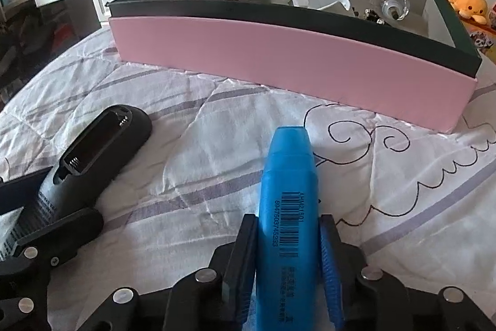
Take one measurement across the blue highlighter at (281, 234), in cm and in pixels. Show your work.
Physical span ≈ 2.4 cm
Opposite edges: (258, 234), (319, 236)
Span in the image = √((319 − 258)² + (236 − 234)²) = 61 px
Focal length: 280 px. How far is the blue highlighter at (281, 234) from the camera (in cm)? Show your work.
Depth = focal length × physical span ÷ span in the image = 280 × 2.4 ÷ 61 = 11.0 cm
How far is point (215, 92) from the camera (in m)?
0.179
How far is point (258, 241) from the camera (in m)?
0.105
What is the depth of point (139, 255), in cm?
10.7
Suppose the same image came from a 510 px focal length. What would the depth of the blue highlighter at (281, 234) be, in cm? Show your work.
Depth = focal length × physical span ÷ span in the image = 510 × 2.4 ÷ 61 = 20.1 cm
